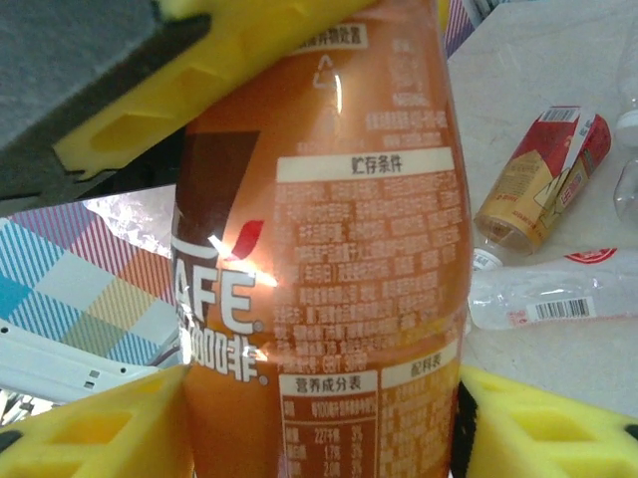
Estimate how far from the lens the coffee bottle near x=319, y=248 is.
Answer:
The coffee bottle near x=319, y=248 sits about 63 millimetres away.
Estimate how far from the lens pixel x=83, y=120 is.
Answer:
Pixel x=83, y=120 sits about 44 millimetres away.
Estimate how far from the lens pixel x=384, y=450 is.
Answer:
Pixel x=384, y=450 sits about 69 millimetres away.
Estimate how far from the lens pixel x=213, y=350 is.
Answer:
Pixel x=213, y=350 sits about 70 millimetres away.
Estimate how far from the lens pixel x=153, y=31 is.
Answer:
Pixel x=153, y=31 sits about 35 millimetres away.
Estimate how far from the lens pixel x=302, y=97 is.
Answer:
Pixel x=302, y=97 sits about 61 millimetres away.
